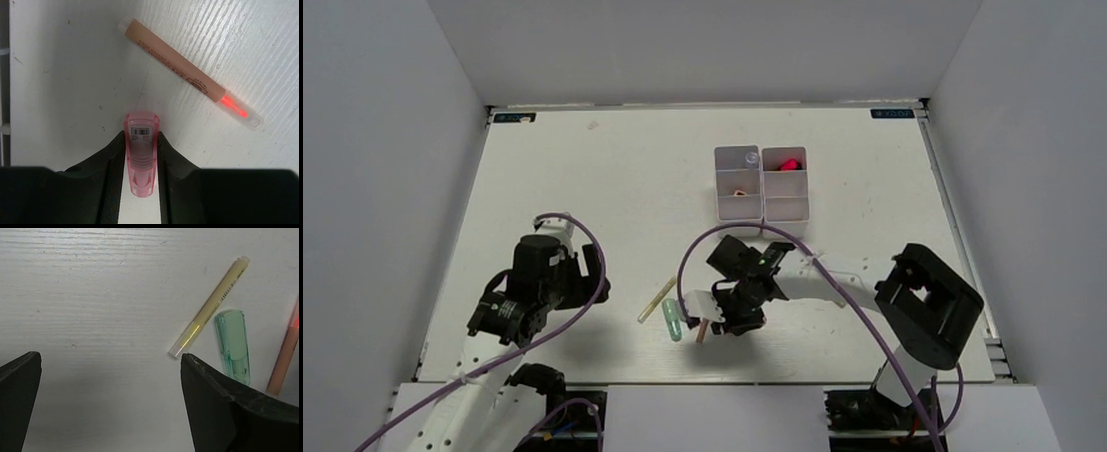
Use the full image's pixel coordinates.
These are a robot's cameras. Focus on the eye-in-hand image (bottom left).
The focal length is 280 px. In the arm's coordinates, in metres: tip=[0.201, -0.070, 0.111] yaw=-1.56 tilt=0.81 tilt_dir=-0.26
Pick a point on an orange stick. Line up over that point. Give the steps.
Orange stick: pixel (288, 345)
Spot straight below the gripper: (83, 334)
Offset right in the picture ≈ 0.217 m
Offset up in the picture ≈ -0.019 m
Picture right, in the arm's axes = (cos(yaw), sin(yaw)) = (cos(-1.56), sin(-1.56)) = (0.011, -1.000)
Picture up, in the arm's axes = (-sin(yaw), cos(yaw)) = (1.000, 0.011)
Move = offset right × picture right + offset up × picture up = 0.217 × (0.011, -1.000) + (-0.019) × (1.000, 0.011) = (-0.017, -0.217) m
New position = tip + move = (0.201, -0.070) + (-0.017, -0.217) = (0.184, -0.287) m
Distance to move = √((-0.017)² + (-0.217)²) = 0.218 m
Lined up before the move (within 0.02 m)? 0.218 ≥ 0.02, so no
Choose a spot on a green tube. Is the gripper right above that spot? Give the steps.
Green tube: pixel (233, 345)
Spot straight below the gripper: (83, 334)
Offset right in the picture ≈ 0.146 m
Offset up in the picture ≈ -0.016 m
Picture right, in the arm's axes = (cos(yaw), sin(yaw)) = (cos(-1.56), sin(-1.56)) = (0.011, -1.000)
Picture up, in the arm's axes = (-sin(yaw), cos(yaw)) = (1.000, 0.011)
Move = offset right × picture right + offset up × picture up = 0.146 × (0.011, -1.000) + (-0.016) × (1.000, 0.011) = (-0.014, -0.146) m
New position = tip + move = (0.201, -0.070) + (-0.014, -0.146) = (0.187, -0.216) m
Distance to move = √((-0.014)² + (-0.146)²) = 0.147 m
Lined up (within 0.02 m)? 0.147 ≥ 0.02, so no
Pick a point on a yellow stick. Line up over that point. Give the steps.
Yellow stick: pixel (210, 306)
Spot straight below the gripper: (83, 334)
Offset right in the picture ≈ 0.120 m
Offset up in the picture ≈ 0.024 m
Picture right, in the arm's axes = (cos(yaw), sin(yaw)) = (cos(-1.56), sin(-1.56)) = (0.011, -1.000)
Picture up, in the arm's axes = (-sin(yaw), cos(yaw)) = (1.000, 0.011)
Move = offset right × picture right + offset up × picture up = 0.120 × (0.011, -1.000) + 0.024 × (1.000, 0.011) = (0.025, -0.120) m
New position = tip + move = (0.201, -0.070) + (0.025, -0.120) = (0.226, -0.190) m
Distance to move = √(0.025² + (-0.120)²) = 0.123 m
Lined up before the move (within 0.02 m)? 0.123 ≥ 0.02, so no
